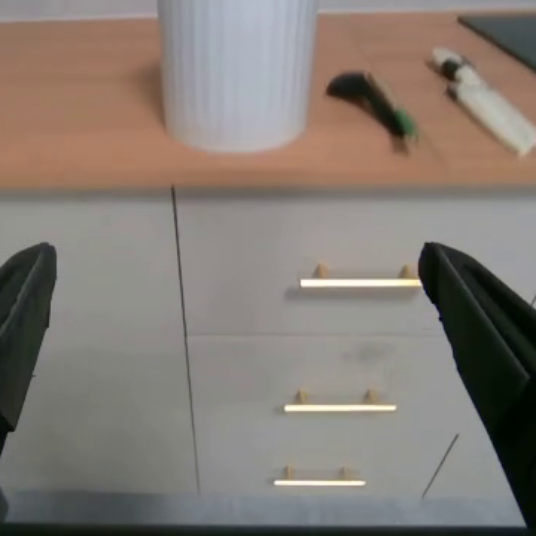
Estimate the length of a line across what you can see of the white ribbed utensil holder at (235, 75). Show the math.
Physical span ≈ 13.1 cm
Edge pixels: (163, 75), (310, 75)
Apparent span = 310 − 163 = 147 px
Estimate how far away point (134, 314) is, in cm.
57.2
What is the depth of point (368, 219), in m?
0.470
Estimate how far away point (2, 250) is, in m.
0.512
